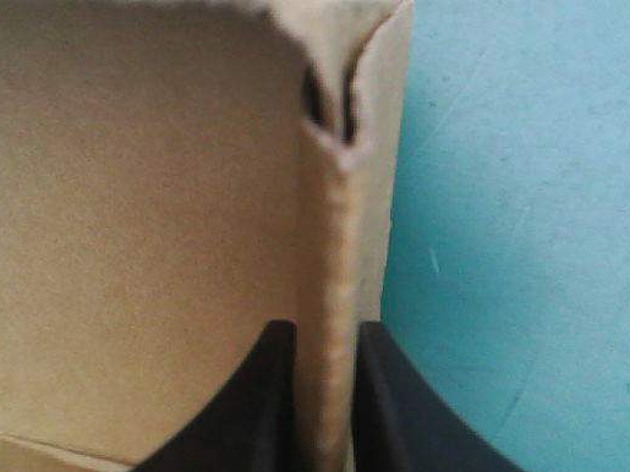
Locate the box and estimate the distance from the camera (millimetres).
(x=114, y=212), 191 millimeters
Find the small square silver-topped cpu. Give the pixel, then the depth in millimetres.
not in this picture
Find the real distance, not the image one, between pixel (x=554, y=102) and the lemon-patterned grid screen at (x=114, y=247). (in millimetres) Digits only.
no lemon-patterned grid screen visible
